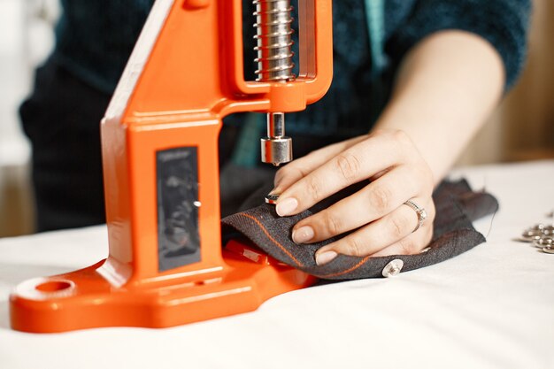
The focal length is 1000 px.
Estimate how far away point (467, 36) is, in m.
0.829
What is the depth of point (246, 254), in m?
0.613
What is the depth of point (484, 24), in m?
0.835
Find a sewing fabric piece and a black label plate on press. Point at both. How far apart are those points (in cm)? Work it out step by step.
Sewing fabric piece: pixel (365, 267), depth ≈ 59.9 cm
Black label plate on press: pixel (177, 207), depth ≈ 57.3 cm
Gap across the image ≈ 11.7 cm
Depth gap = 59.9 - 57.3 = 2.6 cm
Distance = √(gap across the image² + depth gap²) = √(11.7² + 2.6²) = 12.0 cm
